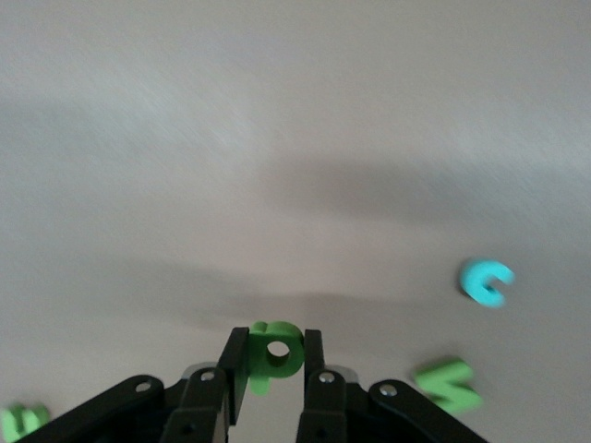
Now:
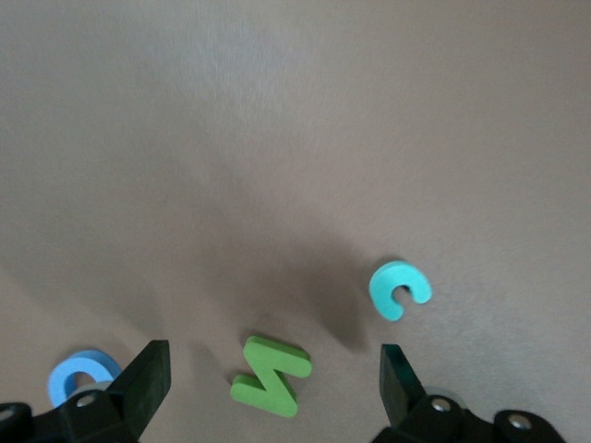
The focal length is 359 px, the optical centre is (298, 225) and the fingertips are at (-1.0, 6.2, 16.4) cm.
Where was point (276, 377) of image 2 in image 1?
[452, 386]
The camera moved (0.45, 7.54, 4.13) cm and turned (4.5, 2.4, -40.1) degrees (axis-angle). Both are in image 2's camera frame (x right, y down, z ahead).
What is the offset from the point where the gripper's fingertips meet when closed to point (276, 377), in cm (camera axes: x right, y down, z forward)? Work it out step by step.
In image 1: (452, 386)
Lens distortion: small
With the camera's turn undone = (452, 386) rotated by (-4.5, -2.4, 40.1) degrees = (289, 477)
Shift in y = 477 − 377 = 100 px
Pixels from centre = 477 − 225 = 252 px
Depth = (focal length × move down − pixels from centre × move ahead) / shift = (359 × 7.54 − 252 × 4.13) / 100 = (2706.86 − 1040.76) / 100 = 1666.1 / 100 = 16.7 cm
Right of the camera = (x − centre x) × depth / focal length = (276 − 298) × 16.7 / 359 = -1.0 cm
Down from the camera = (y − centre y) × depth / focal length = (377 − 225) × 16.7 / 359 = 7.1 cm
Offset = (right, down, depth) − fingertips = (-1.0, 7.1, 16.7) − (-1.0, 6.2, 16.4) = (0.0, 0.9, 0.3) cm
Between the fingers? yes
